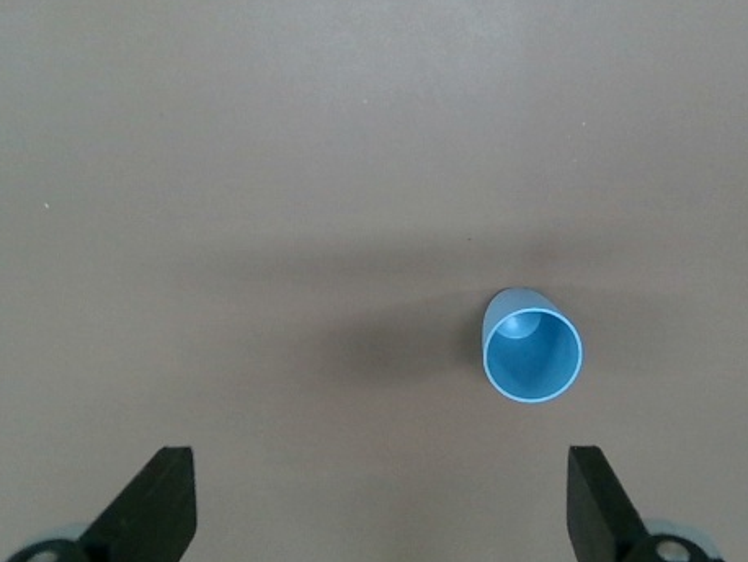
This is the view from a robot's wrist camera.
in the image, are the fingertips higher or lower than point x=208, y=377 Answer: The fingertips are lower in the image.
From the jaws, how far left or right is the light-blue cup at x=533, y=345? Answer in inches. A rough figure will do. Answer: It comes to 4in right.
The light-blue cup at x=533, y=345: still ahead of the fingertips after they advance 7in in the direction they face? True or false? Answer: True
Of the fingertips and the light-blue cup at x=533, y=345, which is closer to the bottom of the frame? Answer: The fingertips are closer to the bottom edge than the light-blue cup at x=533, y=345.
